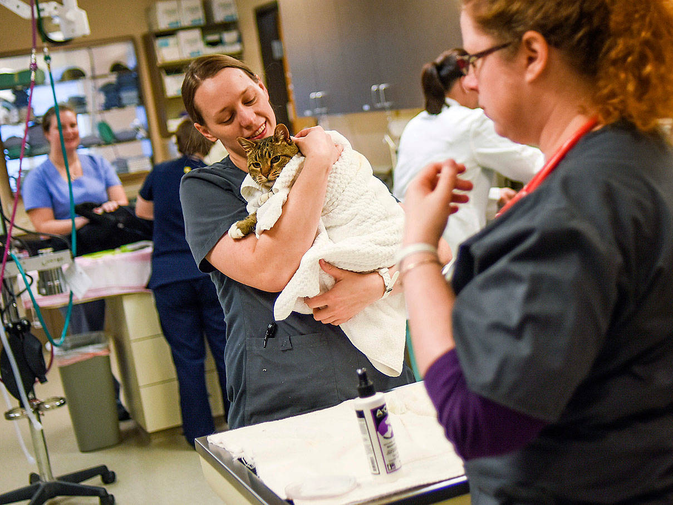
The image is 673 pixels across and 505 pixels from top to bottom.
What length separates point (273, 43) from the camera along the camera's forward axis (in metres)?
6.56

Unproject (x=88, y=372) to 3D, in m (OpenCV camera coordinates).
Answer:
(-1.34, 0.65, 3.71)

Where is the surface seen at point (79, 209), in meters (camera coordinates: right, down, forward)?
(-1.41, -0.24, 3.79)

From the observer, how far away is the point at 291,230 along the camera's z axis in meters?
1.38

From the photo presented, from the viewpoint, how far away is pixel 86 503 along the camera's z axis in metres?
3.28

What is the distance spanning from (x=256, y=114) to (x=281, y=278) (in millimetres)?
383

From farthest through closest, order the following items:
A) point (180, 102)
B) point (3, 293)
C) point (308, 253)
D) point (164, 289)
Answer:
point (180, 102) > point (164, 289) > point (3, 293) > point (308, 253)

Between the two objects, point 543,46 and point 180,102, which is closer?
point 543,46

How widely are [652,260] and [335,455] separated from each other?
74 centimetres

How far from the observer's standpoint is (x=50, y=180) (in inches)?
162

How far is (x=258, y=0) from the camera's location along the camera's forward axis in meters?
6.59

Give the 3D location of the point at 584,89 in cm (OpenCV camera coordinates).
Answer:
(28, -18, 78)

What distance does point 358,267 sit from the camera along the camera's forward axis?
4.80 feet

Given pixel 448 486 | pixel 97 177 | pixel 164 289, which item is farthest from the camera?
pixel 97 177

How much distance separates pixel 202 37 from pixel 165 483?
4.63 meters

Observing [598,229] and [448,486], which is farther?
[448,486]

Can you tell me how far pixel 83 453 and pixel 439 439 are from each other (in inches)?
125

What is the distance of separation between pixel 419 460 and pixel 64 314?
434 centimetres

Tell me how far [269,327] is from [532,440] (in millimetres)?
785

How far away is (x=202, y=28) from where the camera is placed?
22.0 feet

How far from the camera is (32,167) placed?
6.38 metres

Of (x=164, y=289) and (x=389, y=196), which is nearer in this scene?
(x=389, y=196)

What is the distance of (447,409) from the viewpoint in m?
0.70
